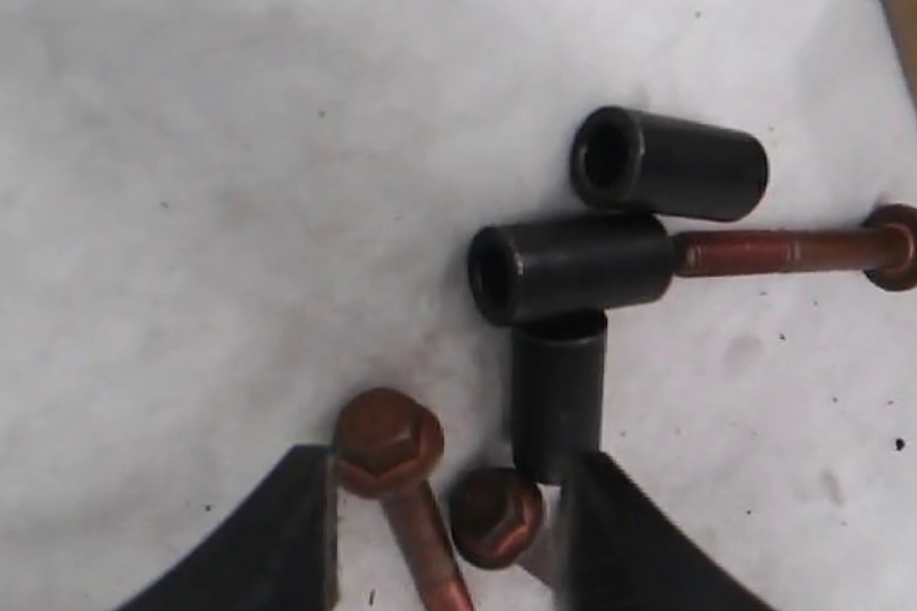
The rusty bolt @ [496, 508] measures 1.8 cm across.
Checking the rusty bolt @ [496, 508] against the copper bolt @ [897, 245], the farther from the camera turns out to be the copper bolt.
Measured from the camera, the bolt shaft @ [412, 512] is 15.8 cm away.
